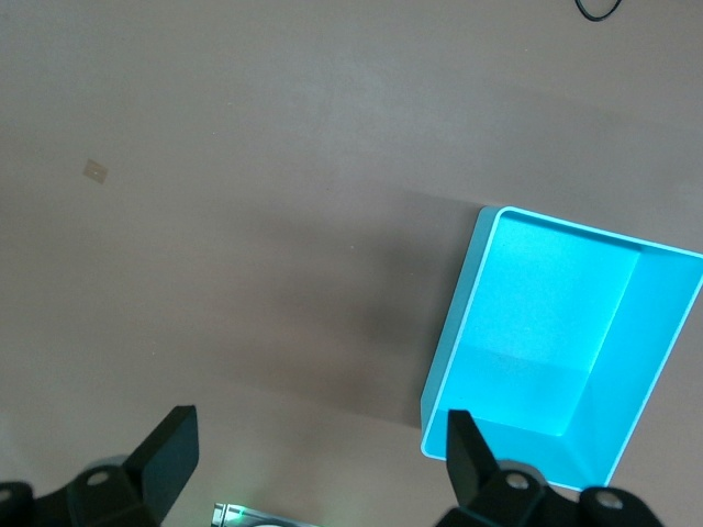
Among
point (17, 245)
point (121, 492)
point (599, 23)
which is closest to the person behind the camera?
point (121, 492)

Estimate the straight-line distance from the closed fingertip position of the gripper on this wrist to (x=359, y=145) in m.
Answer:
0.427

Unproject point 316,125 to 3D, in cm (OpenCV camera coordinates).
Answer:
(-4.7, -17.5, 53.1)

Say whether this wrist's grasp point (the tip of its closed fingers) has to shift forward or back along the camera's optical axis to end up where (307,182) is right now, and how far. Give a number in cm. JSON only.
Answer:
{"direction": "forward", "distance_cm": 38.5}

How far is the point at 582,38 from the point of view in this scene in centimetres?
49.7

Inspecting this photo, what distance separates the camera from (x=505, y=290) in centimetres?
57.1

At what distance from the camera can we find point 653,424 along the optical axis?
612 mm

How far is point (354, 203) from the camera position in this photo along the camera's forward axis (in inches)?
21.76

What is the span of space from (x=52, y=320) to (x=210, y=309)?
236mm

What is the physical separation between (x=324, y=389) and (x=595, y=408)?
36.9cm

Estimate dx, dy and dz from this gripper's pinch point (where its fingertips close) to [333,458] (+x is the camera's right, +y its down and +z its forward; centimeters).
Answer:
(-2.1, 23.6, 48.3)

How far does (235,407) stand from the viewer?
632 mm

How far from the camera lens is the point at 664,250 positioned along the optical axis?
18.97 inches

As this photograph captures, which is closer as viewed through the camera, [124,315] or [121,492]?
[121,492]

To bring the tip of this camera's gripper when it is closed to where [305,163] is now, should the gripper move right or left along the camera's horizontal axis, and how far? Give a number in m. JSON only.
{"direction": "left", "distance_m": 0.051}

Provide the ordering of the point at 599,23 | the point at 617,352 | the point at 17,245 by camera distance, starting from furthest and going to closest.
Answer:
the point at 17,245 > the point at 617,352 > the point at 599,23

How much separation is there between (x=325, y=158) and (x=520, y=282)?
0.304 meters

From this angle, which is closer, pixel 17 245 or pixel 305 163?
pixel 305 163

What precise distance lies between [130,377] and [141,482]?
0.594 meters

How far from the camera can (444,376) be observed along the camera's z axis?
487 mm

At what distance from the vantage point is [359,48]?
20.01 inches

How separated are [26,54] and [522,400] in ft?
2.614

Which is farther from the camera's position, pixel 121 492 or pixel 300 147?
pixel 300 147

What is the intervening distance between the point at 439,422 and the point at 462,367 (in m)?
0.082

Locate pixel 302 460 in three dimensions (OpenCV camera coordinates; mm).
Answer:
(-79, 300, 650)

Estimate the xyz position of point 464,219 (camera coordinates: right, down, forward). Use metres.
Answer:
(0.143, -0.060, 0.552)

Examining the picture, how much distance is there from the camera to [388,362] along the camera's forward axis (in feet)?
1.985
